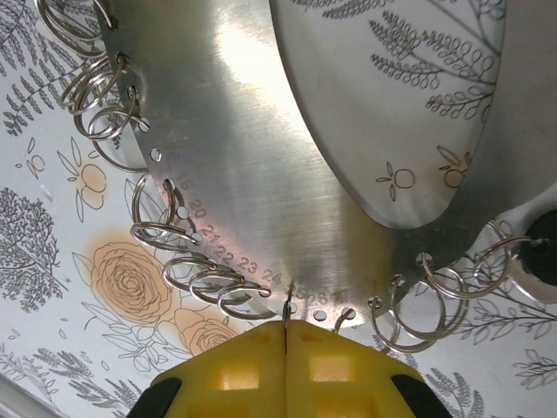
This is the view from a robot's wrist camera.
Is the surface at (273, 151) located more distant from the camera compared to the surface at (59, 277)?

no

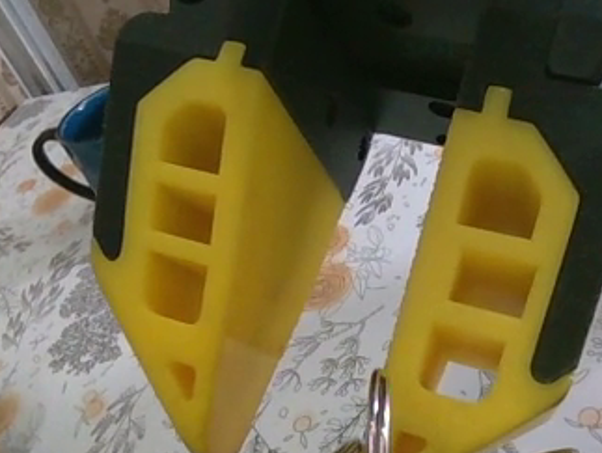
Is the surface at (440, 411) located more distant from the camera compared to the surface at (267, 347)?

no

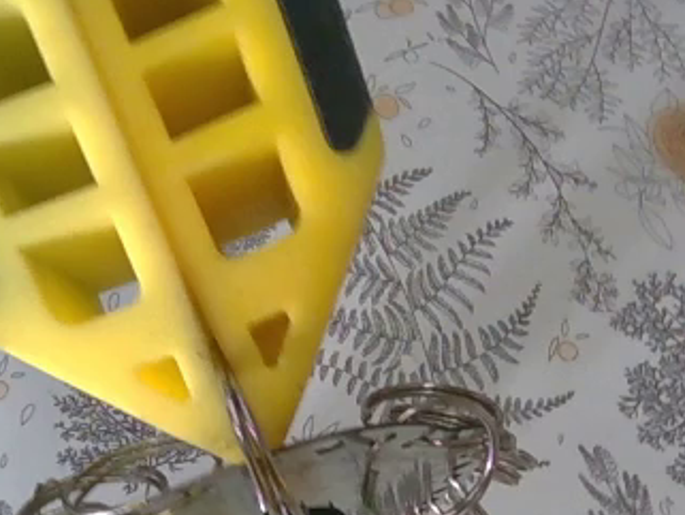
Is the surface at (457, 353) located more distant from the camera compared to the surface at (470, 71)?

no

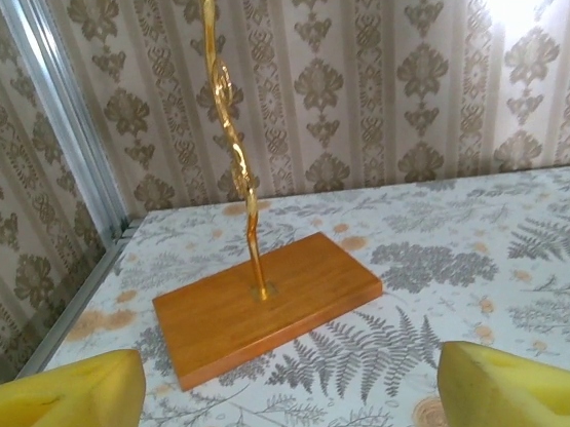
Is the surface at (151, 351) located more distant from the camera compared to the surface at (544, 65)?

no

